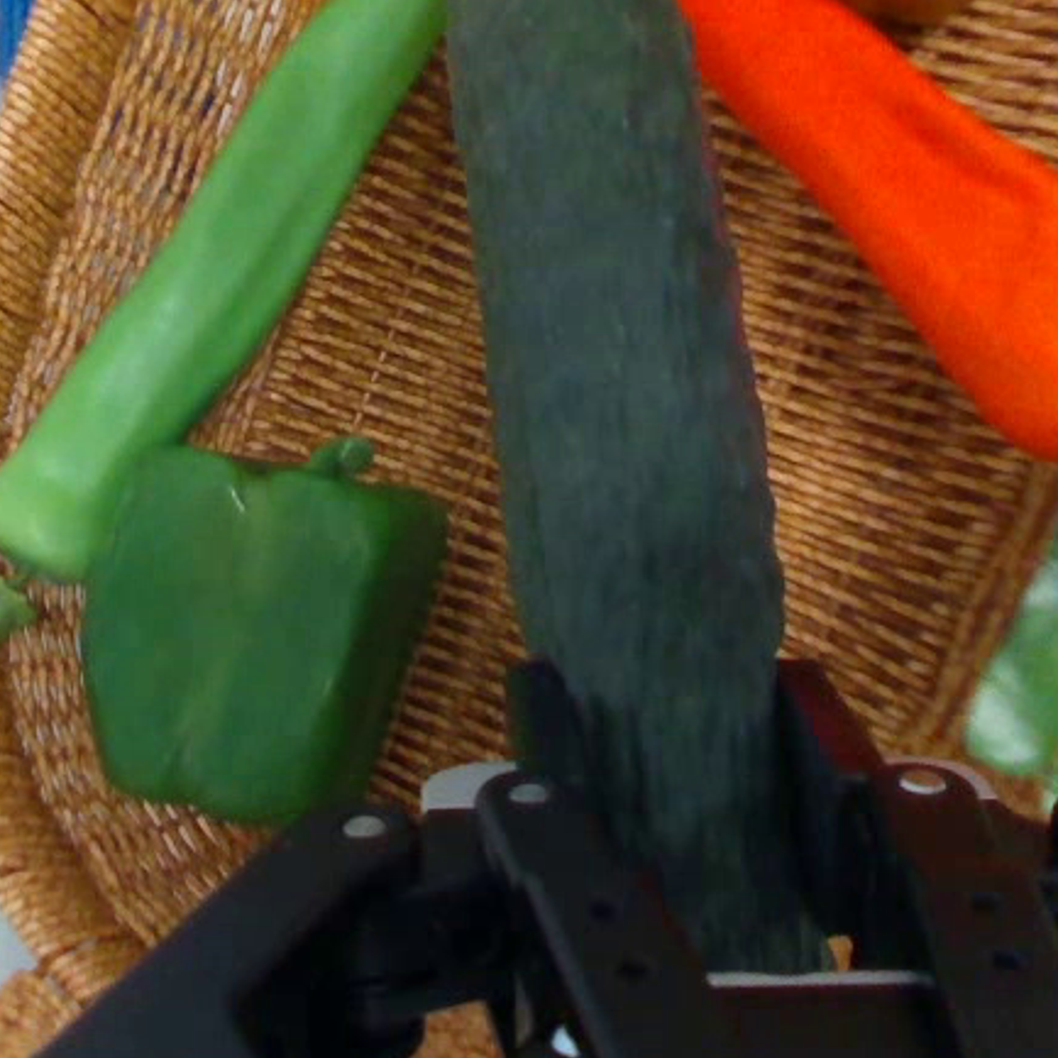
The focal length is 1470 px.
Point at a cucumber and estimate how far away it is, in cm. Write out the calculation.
Position in the image: (624, 480)
Opposite edges: (505, 499), (766, 464)
Apparent size = √((766 − 505)² + (499 − 464)²) = 263 px
Actual size ≈ 3.3 cm
Distance = focal length × actual size ÷ apparent size = 1470 × 3.3 ÷ 263 = 18.4 cm
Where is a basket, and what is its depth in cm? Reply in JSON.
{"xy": [89, 164], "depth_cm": 33.0}
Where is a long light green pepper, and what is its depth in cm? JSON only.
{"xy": [221, 284], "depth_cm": 31.8}
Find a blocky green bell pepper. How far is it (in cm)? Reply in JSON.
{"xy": [248, 631], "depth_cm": 29.5}
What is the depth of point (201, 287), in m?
0.317
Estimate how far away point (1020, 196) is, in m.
0.246
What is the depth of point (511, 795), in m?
0.146
